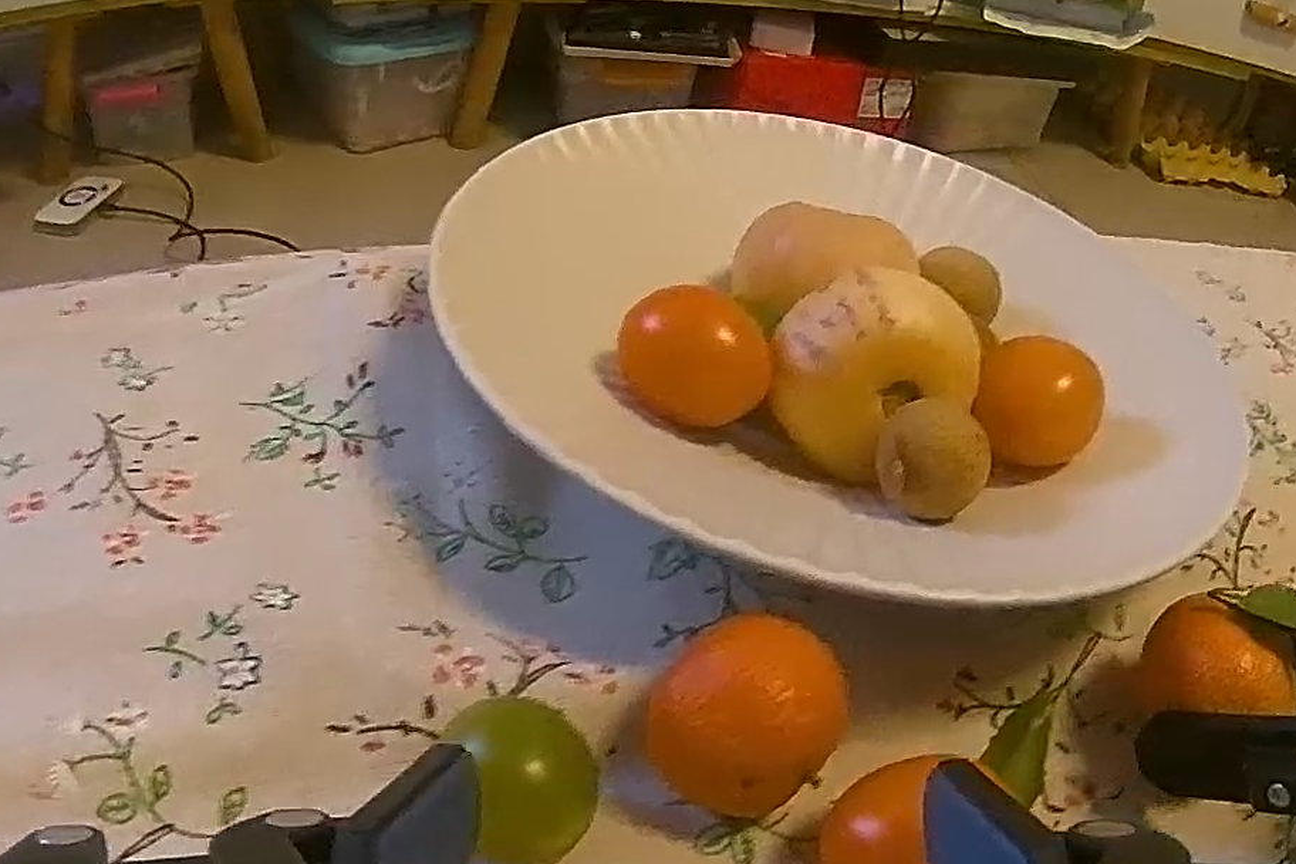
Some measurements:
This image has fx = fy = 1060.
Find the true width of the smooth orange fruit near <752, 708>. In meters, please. 0.037
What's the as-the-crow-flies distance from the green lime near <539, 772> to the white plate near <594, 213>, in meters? 0.172
